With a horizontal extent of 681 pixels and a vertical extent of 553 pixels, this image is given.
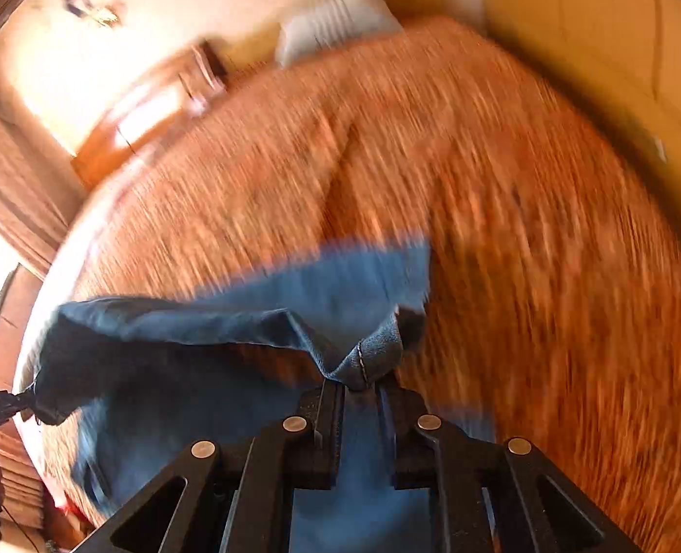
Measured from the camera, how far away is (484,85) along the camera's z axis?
38.3 centimetres

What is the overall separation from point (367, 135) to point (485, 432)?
376 millimetres

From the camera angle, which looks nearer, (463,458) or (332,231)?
(463,458)

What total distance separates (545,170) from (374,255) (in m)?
0.217

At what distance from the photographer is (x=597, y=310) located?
17.0 cm

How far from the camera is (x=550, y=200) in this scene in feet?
0.776

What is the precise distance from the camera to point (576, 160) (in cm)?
24.8

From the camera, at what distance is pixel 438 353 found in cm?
20.6

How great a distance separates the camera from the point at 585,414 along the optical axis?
0.454 feet

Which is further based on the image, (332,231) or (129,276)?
(129,276)

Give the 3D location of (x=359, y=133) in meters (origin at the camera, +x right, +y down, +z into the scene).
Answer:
(0.026, -0.203, 0.391)

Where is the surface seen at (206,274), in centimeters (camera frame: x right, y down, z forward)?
(-16.4, -0.4, 34.2)

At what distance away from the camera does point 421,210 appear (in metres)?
0.281

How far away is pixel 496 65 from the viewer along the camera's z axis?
0.419 m

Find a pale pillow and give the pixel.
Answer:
[332,25]

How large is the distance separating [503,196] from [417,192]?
0.294 feet

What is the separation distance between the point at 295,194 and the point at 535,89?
1.404ft

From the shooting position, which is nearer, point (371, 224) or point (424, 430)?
point (424, 430)
